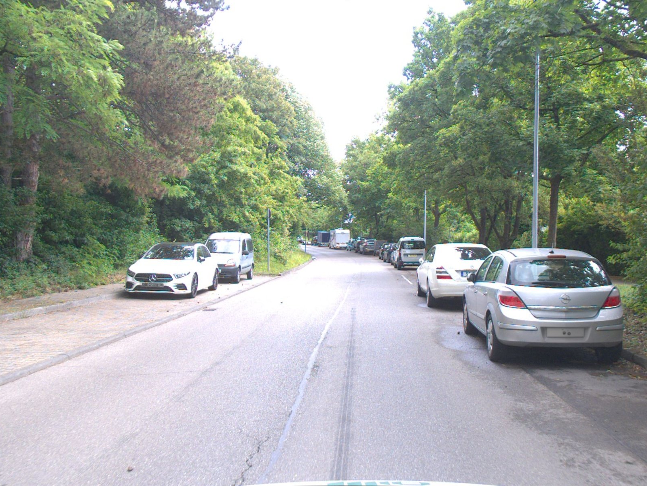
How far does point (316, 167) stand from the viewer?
215 ft

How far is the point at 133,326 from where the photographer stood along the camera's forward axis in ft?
38.3

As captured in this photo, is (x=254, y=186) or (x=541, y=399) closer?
(x=541, y=399)

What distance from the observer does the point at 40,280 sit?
17.0m

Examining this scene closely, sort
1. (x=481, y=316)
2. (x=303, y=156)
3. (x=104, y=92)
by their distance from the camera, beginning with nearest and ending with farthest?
(x=481, y=316) < (x=104, y=92) < (x=303, y=156)

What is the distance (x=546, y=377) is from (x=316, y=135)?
59.4 metres

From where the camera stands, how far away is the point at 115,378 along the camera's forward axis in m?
7.46

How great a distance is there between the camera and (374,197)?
72.7 meters

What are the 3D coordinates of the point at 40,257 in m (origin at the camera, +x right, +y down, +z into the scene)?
(-8.28, 0.40, 19.37)

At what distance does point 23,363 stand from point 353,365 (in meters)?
4.04

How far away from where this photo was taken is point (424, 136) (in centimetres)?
3078

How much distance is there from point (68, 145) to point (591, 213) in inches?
903

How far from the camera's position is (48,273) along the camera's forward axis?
1853 cm

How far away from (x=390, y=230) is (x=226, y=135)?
143 feet

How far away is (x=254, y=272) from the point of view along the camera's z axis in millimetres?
27215

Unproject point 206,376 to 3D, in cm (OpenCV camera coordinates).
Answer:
(-134, 146, 757)

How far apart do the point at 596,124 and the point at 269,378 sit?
1460cm

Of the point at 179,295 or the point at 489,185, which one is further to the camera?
the point at 489,185

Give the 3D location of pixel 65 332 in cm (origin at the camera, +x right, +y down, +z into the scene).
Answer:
(-420, 139, 1079)

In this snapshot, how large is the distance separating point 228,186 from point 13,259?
14318 mm

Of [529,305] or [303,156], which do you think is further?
[303,156]

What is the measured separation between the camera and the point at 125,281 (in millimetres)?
21128

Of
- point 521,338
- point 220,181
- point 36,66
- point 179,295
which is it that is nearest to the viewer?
point 521,338
